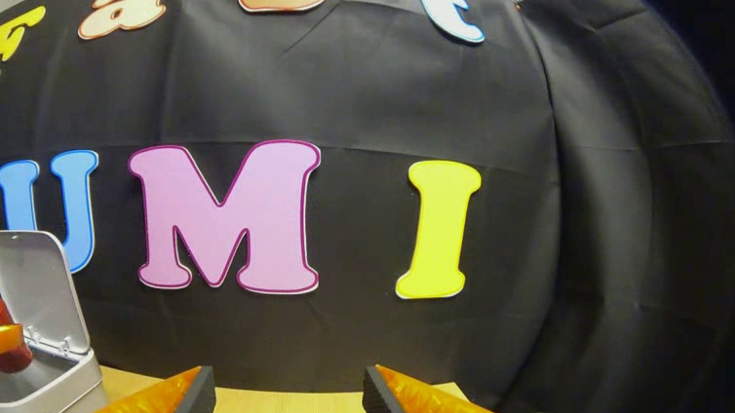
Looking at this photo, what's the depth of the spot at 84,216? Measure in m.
0.422
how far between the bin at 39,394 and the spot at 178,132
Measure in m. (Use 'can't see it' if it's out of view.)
0.518
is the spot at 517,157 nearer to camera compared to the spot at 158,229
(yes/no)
no
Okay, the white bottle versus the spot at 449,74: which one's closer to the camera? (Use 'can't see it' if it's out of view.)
can't see it
